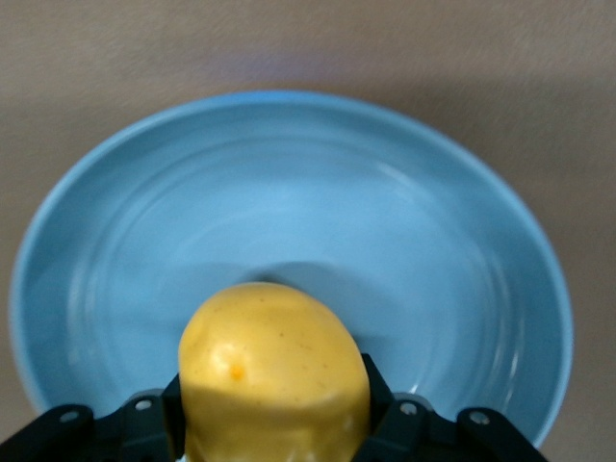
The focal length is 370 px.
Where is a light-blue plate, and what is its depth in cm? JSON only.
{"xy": [404, 221], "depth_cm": 13.7}
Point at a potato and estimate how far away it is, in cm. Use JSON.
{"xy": [273, 379], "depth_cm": 10.9}
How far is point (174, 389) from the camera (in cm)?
12.5
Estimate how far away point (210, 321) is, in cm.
11.7
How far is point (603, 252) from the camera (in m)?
0.139
